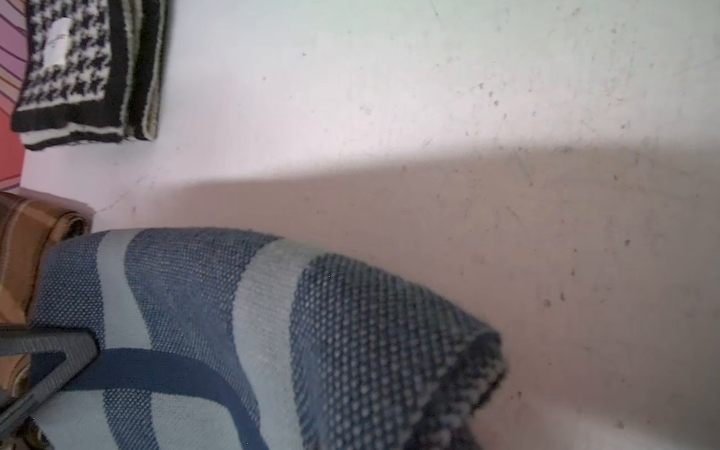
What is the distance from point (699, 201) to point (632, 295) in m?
0.036

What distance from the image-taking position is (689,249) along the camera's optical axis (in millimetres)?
128

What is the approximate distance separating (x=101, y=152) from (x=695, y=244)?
1.509 feet

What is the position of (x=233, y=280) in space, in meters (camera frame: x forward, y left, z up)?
(0.141, 0.047, -0.019)

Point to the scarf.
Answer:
(220, 374)

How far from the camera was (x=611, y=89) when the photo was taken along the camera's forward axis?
0.147 meters

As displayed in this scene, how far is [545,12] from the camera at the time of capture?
165 millimetres

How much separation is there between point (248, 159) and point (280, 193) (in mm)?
41

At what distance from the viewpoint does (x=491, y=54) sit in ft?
0.576

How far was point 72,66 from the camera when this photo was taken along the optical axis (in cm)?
34.3

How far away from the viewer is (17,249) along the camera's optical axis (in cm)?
40.6

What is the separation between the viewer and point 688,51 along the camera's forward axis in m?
0.136

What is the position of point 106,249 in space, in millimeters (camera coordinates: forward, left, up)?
(222, 147, -14)

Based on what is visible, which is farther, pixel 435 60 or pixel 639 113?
pixel 435 60

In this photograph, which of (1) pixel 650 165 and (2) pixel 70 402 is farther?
(2) pixel 70 402

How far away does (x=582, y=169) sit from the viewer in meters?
0.149

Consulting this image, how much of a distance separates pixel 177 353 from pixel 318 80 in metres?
0.165

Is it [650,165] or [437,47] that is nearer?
[650,165]
